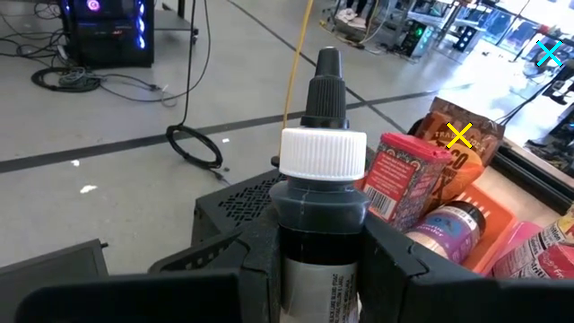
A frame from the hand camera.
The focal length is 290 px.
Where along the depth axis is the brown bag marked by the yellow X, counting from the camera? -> 0.275 m
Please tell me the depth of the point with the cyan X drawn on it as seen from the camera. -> 4.504 m
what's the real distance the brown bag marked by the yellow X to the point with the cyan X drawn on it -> 6.009 m
